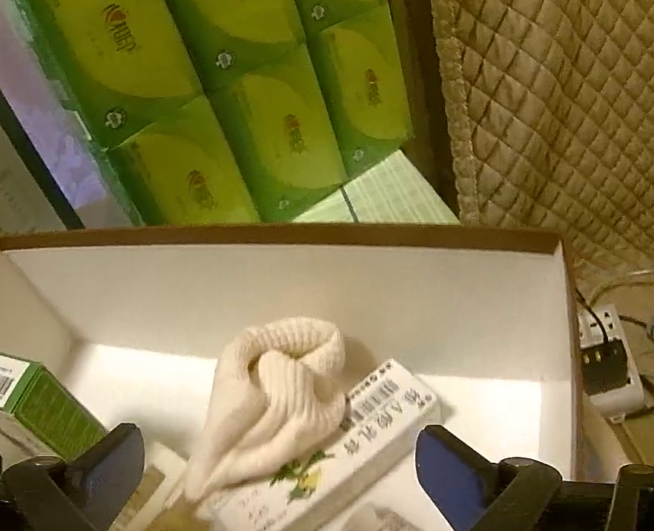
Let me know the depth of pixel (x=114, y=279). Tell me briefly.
Maybe 31.7 cm.
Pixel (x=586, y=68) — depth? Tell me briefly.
53.6 cm, roughly.
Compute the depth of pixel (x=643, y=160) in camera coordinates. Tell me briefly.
It's 62.4 cm away.
